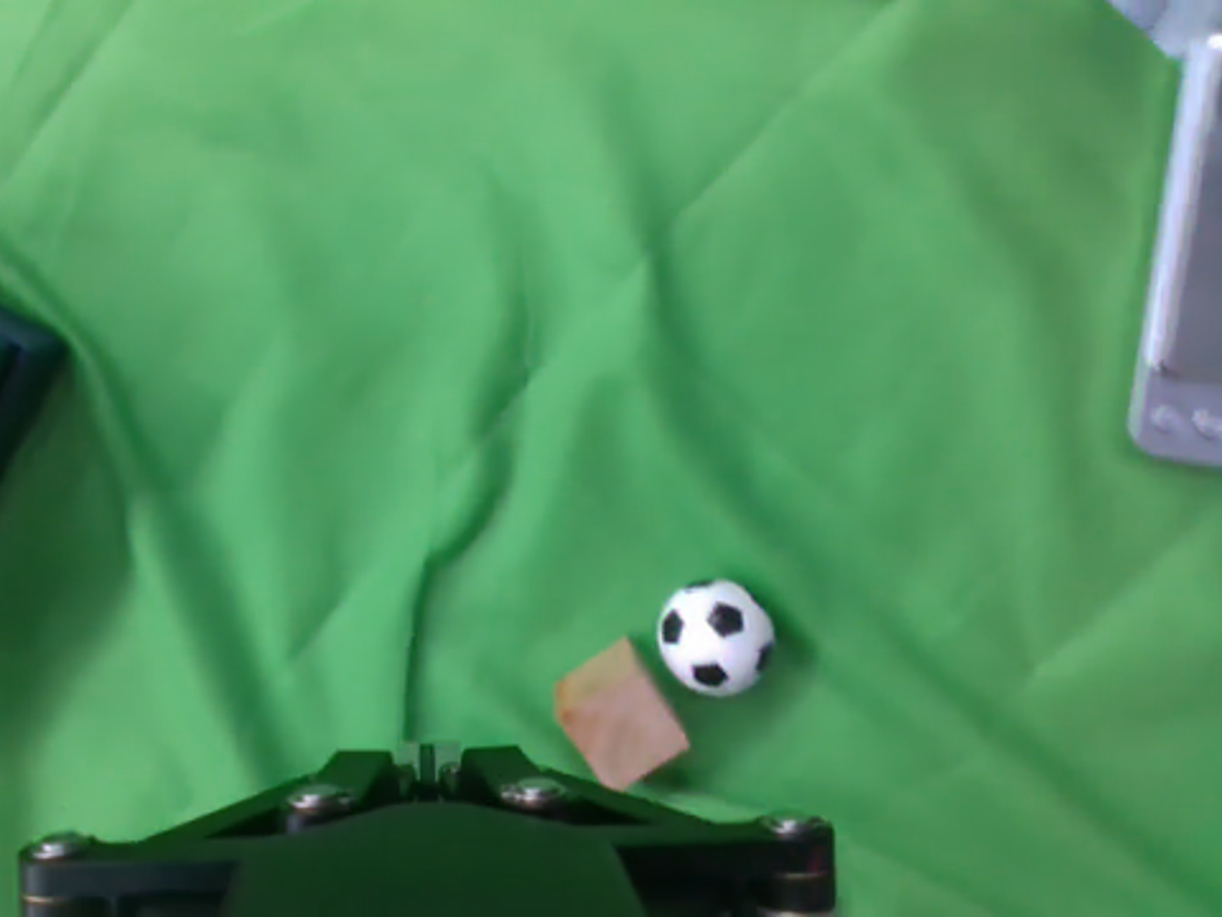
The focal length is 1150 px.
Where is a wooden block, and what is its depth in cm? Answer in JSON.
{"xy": [619, 722], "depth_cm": 35.4}
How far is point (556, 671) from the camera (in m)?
0.383
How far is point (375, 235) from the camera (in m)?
0.374
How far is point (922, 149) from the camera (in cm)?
35.4
